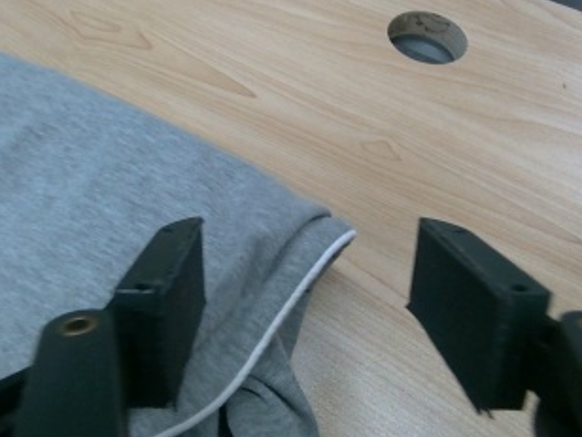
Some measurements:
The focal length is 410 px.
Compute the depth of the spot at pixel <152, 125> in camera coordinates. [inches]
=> Looks like 6.5 inches.
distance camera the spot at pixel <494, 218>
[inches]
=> 7.9 inches or so.
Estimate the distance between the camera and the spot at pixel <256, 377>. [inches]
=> Depth: 5.0 inches.
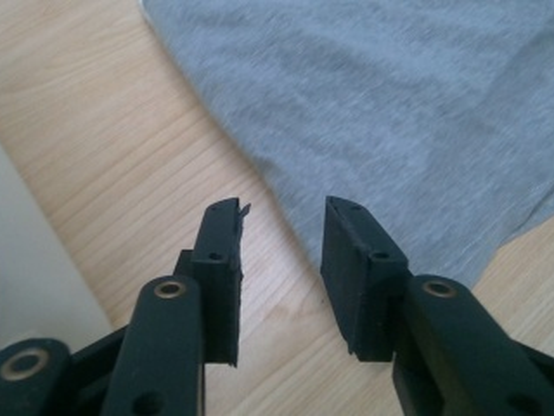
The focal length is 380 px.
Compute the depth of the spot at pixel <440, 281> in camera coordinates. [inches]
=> Looks like 3.0 inches.
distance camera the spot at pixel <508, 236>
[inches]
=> 7.4 inches or so.
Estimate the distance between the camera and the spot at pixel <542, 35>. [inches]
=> Depth: 9.0 inches.
